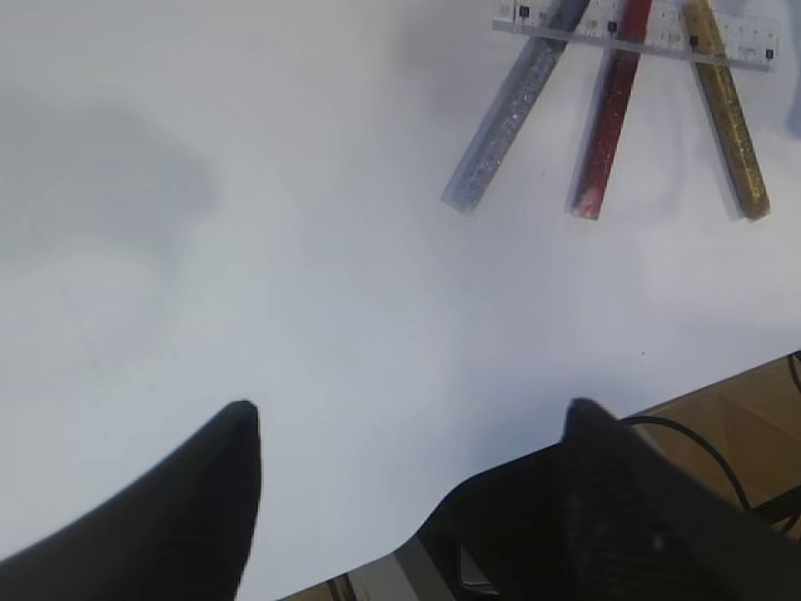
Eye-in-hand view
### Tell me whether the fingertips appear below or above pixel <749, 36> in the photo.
below

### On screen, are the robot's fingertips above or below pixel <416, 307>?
below

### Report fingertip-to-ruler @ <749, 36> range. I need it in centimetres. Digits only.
34.2

